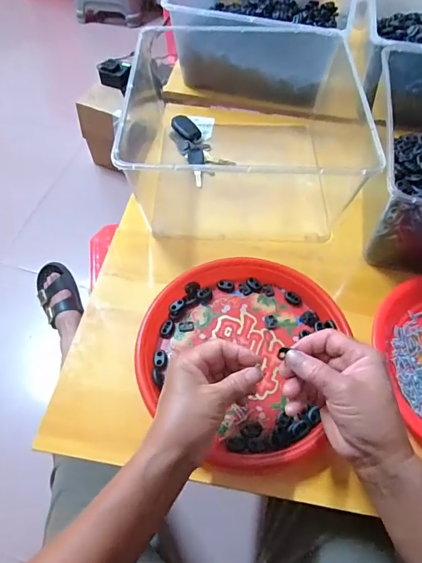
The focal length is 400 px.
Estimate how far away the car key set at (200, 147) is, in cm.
64.4
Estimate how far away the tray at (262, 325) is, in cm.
45.0
